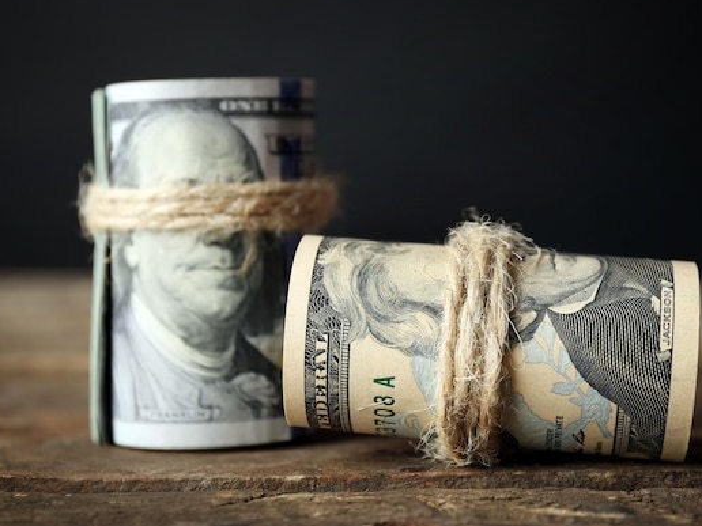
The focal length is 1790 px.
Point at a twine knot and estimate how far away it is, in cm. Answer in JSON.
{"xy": [476, 343], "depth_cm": 28.9}
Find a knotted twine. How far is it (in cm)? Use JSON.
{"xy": [211, 207], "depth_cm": 31.5}
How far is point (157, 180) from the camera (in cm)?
31.8
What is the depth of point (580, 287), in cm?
29.5
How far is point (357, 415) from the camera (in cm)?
29.8
